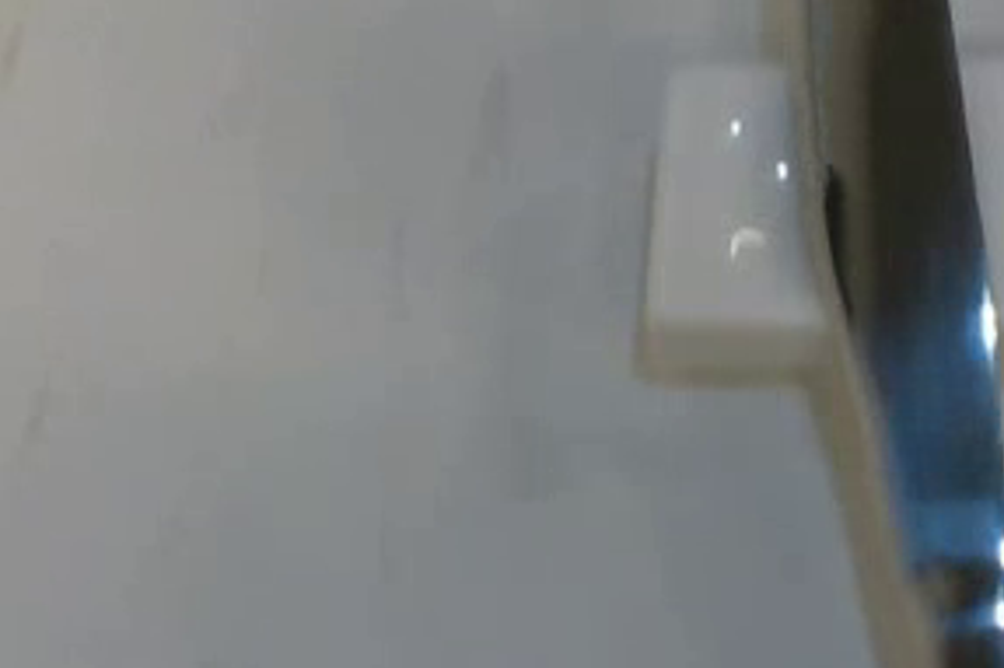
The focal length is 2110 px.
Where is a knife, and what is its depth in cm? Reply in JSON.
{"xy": [876, 82], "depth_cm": 24.3}
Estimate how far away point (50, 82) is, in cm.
28.1
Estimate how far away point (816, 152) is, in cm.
24.5
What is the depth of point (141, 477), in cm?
26.3
